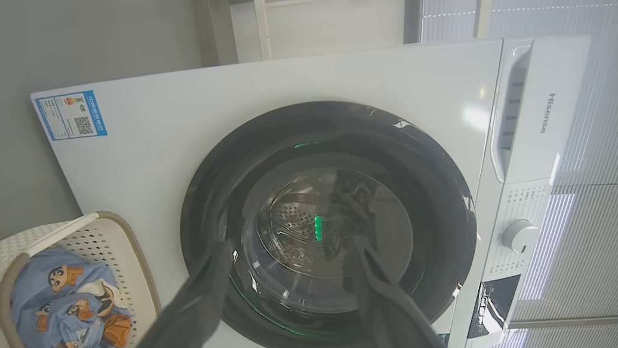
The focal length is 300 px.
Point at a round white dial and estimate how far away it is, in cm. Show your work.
Pixel: (520, 236)
Edge pixels: (512, 250), (529, 221)
Apparent size = sqrt((529 - 512)**2 + (250 - 221)**2) = 34 px
True size ~ 5.1 cm
Distance = focal length * true size / apparent size = 300 * 5.1 / 34 = 45.0 cm
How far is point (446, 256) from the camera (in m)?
0.457
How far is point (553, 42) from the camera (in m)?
0.342
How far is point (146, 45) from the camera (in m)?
0.739
